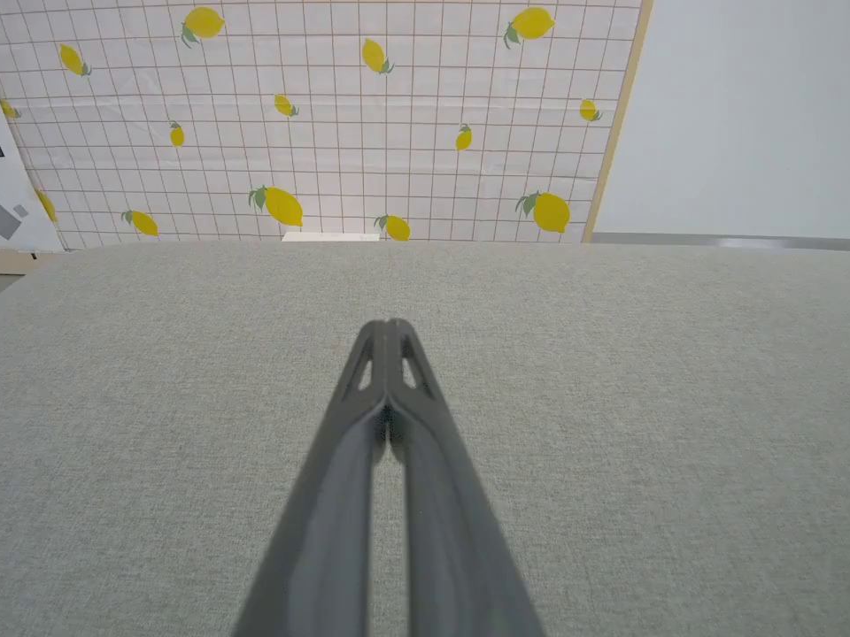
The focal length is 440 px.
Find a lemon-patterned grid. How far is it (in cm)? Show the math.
Pixel: (411, 113)
Edges: (11, 124), (611, 124)
Span in pixels = 611 − 11 = 600 px
Real span ≈ 125.1 cm
Depth = focal length × real span ÷ span in pixels = 440 × 125.1 ÷ 600 = 91.7 cm
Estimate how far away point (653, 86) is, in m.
0.951
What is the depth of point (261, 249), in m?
0.470
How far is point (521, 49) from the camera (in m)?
0.787
